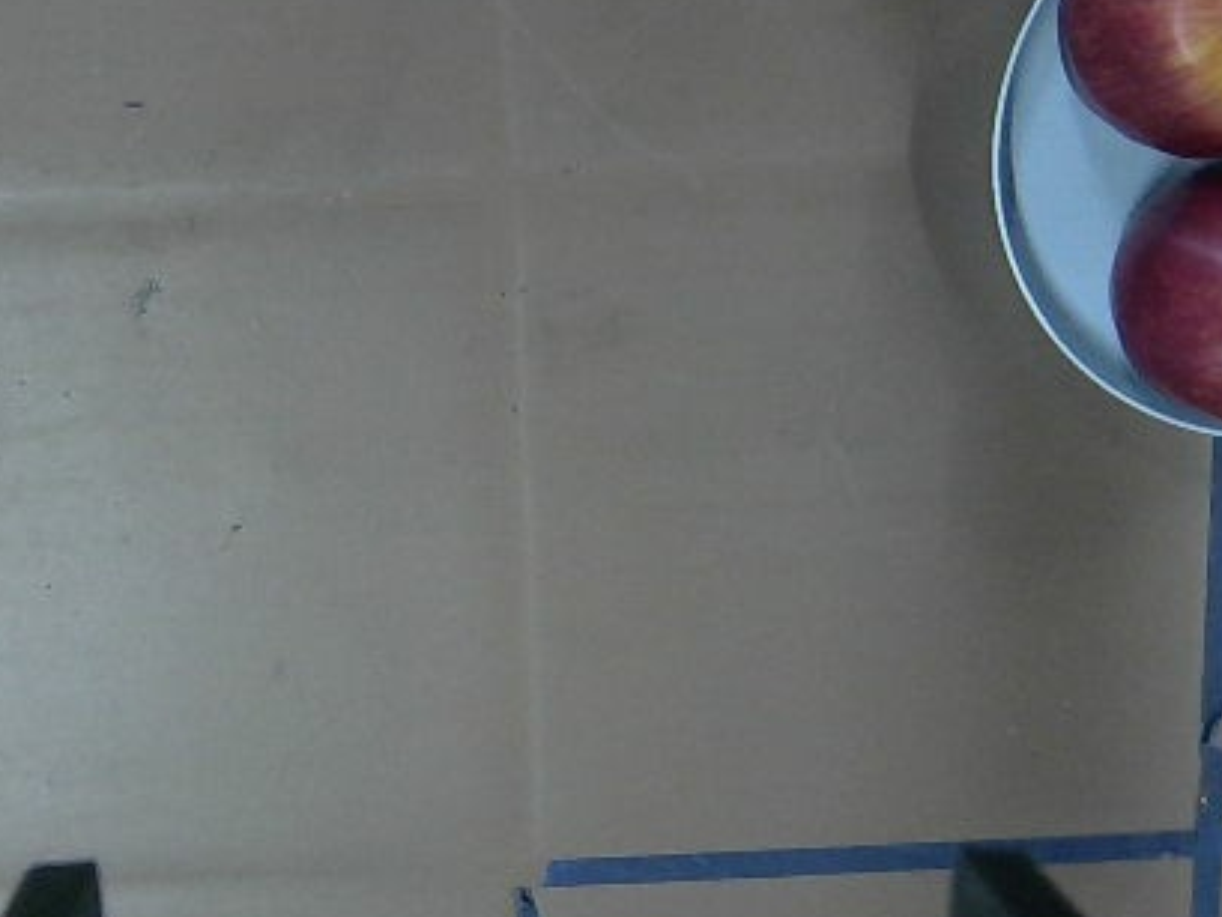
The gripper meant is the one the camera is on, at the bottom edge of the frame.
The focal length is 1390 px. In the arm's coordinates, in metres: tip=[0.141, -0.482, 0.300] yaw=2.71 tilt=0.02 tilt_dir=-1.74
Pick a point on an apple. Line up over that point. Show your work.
Apple: at (1217, 1)
Where the gripper would land: (463, 487)
Error right in the picture ≈ 0.201 m
Error up in the picture ≈ 0.138 m
Picture right, in the arm's axes = (cos(yaw), sin(yaw)) = (cos(2.71), sin(2.71)) = (-0.908, 0.418)
Picture up, in the arm's axes = (-sin(yaw), cos(yaw)) = (-0.418, -0.908)
Move = error right × picture right + error up × picture up = 0.201 × (-0.908, 0.418) + 0.138 × (-0.418, -0.908) = (-0.240, -0.041) m
New position = tip + move = (0.141, -0.482) + (-0.240, -0.041) = (-0.099, -0.523) m
Length of the move = √((-0.240)² + (-0.041)²) = 0.243 m
Already lined up (within 0.02 m)? 0.243 ≥ 0.02, so no
